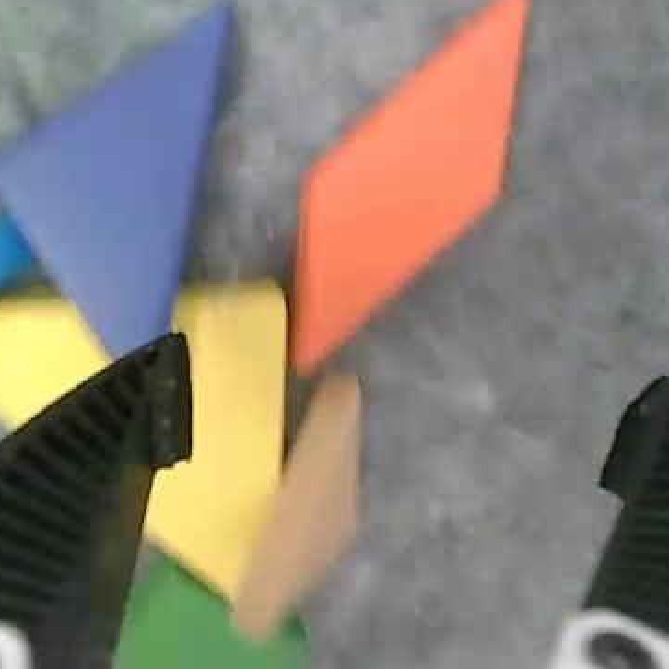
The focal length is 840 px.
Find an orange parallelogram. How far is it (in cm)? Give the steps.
Location: (408, 183)
Edge pixels: (356, 123), (459, 234)
Apparent size = sqrt((459 - 356)**2 + (234 - 123)**2) = 151 px
Actual size ~ 2.8 cm
Depth = focal length * actual size / apparent size = 840 * 2.8 / 151 = 15.6 cm
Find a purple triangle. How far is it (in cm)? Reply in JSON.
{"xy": [117, 183], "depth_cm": 13.9}
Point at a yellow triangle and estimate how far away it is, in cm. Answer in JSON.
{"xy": [211, 432], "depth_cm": 15.7}
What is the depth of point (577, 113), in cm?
16.2
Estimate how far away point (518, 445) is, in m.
0.182
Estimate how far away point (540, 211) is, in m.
0.167
